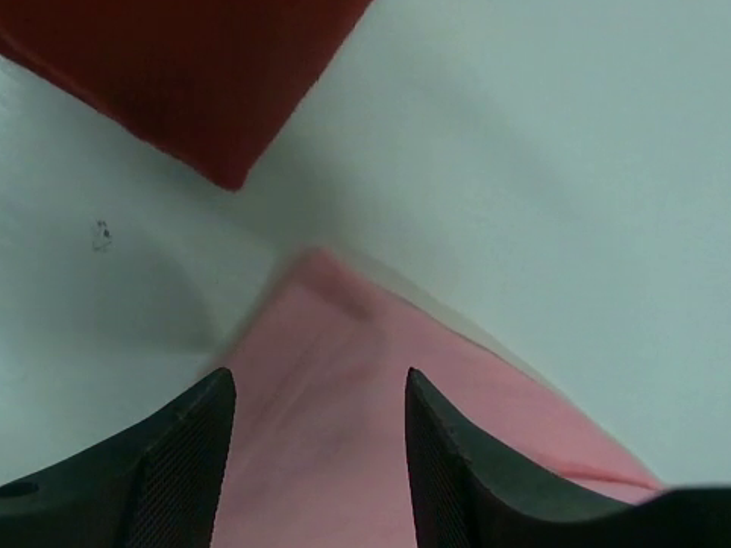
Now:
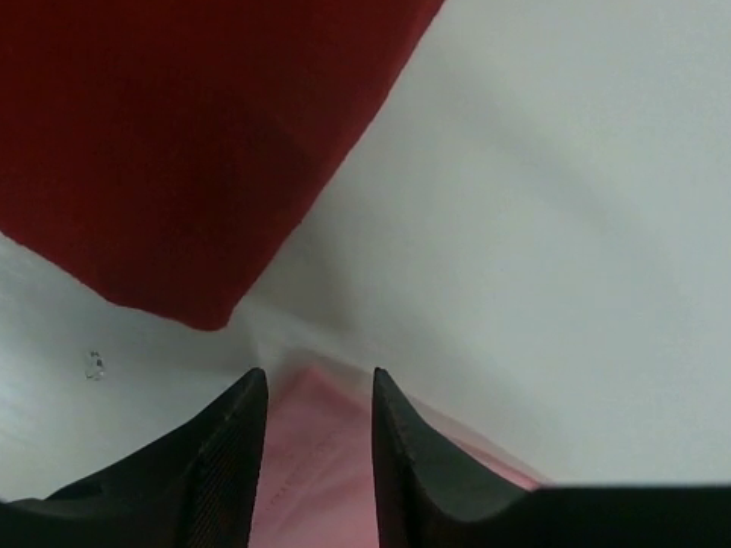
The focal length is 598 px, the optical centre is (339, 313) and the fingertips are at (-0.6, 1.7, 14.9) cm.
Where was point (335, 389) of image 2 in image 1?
[343, 270]
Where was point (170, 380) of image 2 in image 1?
[182, 248]
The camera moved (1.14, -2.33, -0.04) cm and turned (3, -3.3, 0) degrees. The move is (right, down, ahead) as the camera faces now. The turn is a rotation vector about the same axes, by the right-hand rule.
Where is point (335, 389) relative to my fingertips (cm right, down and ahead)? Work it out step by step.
Same point in image 1: (343, 270)
Lens distortion: small
Corrected for the turn = (343, 270) rotated by (-3, 3.3, 0) degrees = (377, 301)
Disparity in y = 301 − 389 = -88 px
Pixels from centre = 301 − 313 = -12 px
Depth = (focal length × move down − pixels from centre × move ahead) / disparity = (598 × (-2.33) − (-12) × (-0.04)) / (-88) = (-1393.34 − 0.48) / (-88) = -1393.82 / (-88) = 15.8 cm
Right of the camera = (x − centre x) × depth / focal length = (335 − 339) × 15.8 / 598 = -0.1 cm
Down from the camera = (y − centre y) × depth / focal length = (389 − 313) × 15.8 / 598 = 2.0 cm
From the fingertips = (right, down, depth) − fingertips = (-0.1, 2.0, 15.8) − (-0.6, 1.7, 14.9) = (0.5, 0.3, 0.9) cm
If I closed now, would that point be between the fingertips? yes
